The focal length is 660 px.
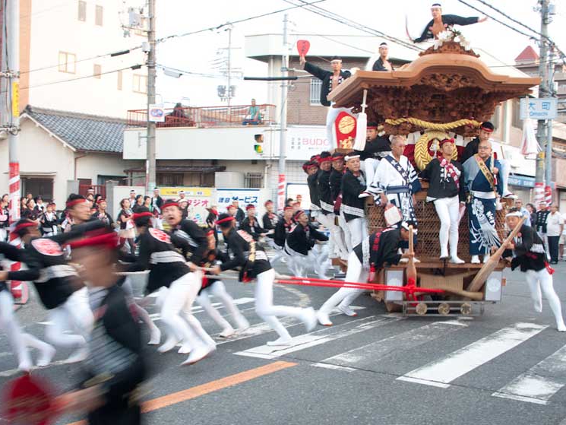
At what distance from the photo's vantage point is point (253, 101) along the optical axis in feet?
100

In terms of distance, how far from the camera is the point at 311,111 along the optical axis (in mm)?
30168

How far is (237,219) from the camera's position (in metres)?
21.8

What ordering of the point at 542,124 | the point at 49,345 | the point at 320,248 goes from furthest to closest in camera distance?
the point at 542,124
the point at 320,248
the point at 49,345

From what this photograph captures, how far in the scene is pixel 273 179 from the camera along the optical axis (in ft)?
95.4

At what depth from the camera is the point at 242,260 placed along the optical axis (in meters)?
8.00

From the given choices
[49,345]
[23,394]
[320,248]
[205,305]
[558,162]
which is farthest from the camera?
[558,162]

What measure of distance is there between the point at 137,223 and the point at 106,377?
4.56 metres

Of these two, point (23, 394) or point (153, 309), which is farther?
point (153, 309)

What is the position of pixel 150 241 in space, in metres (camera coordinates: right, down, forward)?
(-1.45, 0.31, 7.18)

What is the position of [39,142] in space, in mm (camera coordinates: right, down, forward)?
(-12632, -3621, 34080)

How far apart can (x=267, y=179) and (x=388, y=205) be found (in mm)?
19566

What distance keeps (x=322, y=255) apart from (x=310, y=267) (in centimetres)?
41

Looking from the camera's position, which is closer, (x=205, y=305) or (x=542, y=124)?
(x=205, y=305)

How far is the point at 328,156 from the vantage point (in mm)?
12469

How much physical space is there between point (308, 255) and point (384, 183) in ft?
15.9

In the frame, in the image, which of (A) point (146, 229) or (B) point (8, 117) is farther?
(B) point (8, 117)

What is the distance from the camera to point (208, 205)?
1004 inches

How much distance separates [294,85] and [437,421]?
25732 mm

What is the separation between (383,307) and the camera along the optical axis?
10976 millimetres

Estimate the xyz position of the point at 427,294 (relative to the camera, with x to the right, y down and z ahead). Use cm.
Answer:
(226, 128, 1033)

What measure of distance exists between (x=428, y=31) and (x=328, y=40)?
64.0 ft

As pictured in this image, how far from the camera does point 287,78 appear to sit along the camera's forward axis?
21.5 m
